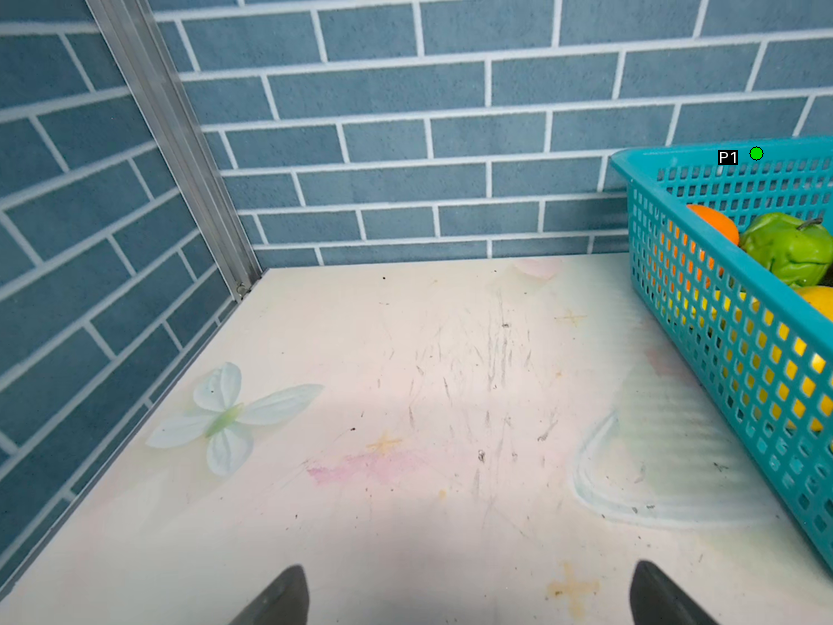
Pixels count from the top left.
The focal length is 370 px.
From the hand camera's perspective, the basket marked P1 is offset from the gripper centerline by 9.5cm up.
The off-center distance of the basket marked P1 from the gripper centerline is 26.3cm to the right.
